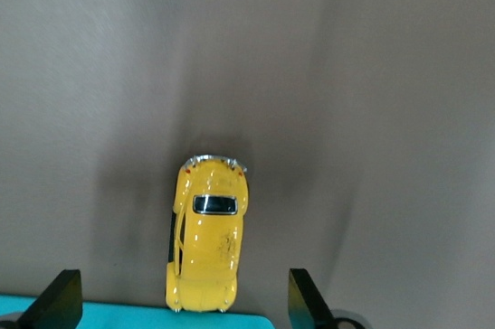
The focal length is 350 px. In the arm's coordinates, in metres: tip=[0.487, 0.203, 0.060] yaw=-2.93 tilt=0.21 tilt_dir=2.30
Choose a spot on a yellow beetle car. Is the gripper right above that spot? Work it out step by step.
Yellow beetle car: pixel (210, 203)
Spot straight below the gripper: (183, 234)
Error right in the picture ~ 0.016 m
Error up in the picture ~ 0.018 m
Picture right, in the arm's axes = (cos(yaw), sin(yaw)) = (cos(-2.93), sin(-2.93)) = (-0.978, -0.210)
Picture up, in the arm's axes = (-sin(yaw), cos(yaw)) = (0.210, -0.978)
Move = error right * picture right + error up * picture up = 0.016 * (-0.978, -0.210) + 0.018 * (0.210, -0.978) = (-0.012, -0.021) m
Target = tip + move = (0.487, 0.203) + (-0.012, -0.021) = (0.475, 0.182) m
Length of the move = sqrt((-0.012)**2 + (-0.021)**2) = 0.024 m
Lined up (within 0.02 m)? 0.024 >= 0.02, so no
